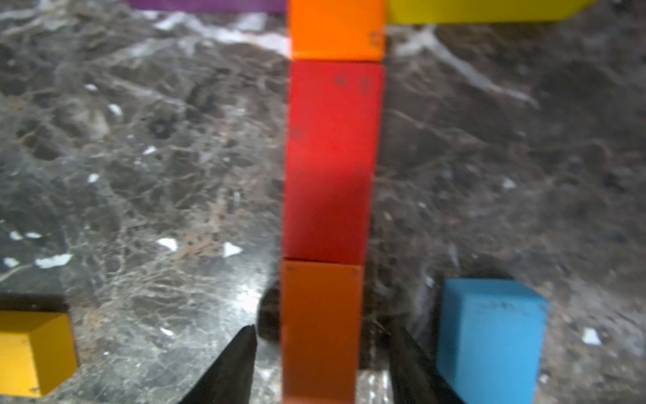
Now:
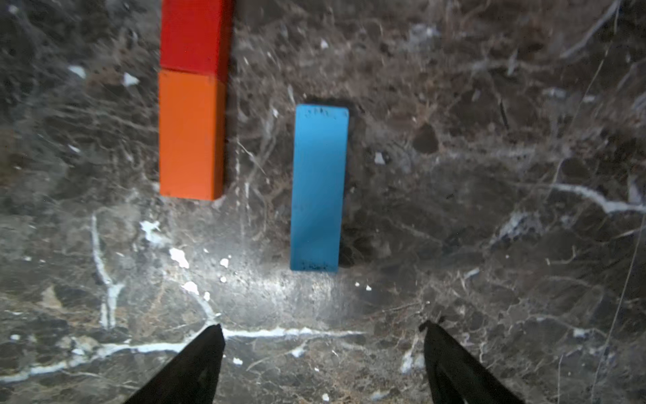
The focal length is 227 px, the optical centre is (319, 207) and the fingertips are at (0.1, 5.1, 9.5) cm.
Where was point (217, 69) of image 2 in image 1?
[363, 253]
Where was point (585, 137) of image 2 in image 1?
out of view
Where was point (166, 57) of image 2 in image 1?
[291, 244]
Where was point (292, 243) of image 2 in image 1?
out of view
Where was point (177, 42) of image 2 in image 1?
[307, 224]
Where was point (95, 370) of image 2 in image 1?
out of view
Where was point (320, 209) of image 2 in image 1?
out of view
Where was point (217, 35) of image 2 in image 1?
[365, 212]
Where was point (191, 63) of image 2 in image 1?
[326, 251]
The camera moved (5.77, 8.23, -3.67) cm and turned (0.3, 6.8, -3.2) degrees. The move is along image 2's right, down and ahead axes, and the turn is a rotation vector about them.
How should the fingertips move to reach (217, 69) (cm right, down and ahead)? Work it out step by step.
Match in image 1: (363, 253)
Lens distortion: small
Without the rotation = (363, 253) rotated by (-0.3, -6.8, 3.2) degrees = (333, 255)
Disparity in y = 255 - 69 = 186 px
Pixels from centre = 255 - 207 = 48 px
Depth = (focal length × move down - pixels from centre × move ahead) / disparity = (227 × 8.23 - 48 × (-3.67)) / 186 = (1868.21 - (-176.16)) / 186 = 2044.37 / 186 = 11.0 cm
Right of the camera ≈ -5.0 cm
Down from the camera ≈ -6.3 cm
From the fingertips = (right, down, depth) - fingertips = (-5.0, -6.3, 11.0) - (0.1, 5.1, 9.5) = (-5.1, -11.4, 1.5) cm
Between the fingers? no
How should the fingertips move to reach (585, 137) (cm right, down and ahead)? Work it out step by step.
Match in image 1: out of view, so can't triangulate
Depth by eye ≈ 14.1 cm
Right of the camera ≈ 16.6 cm
Down from the camera ≈ -4.1 cm
From the fingertips = (right, down, depth) - fingertips = (16.6, -4.1, 14.1) - (0.1, 5.1, 9.5) = (16.5, -9.2, 4.6) cm
Between the fingers? no
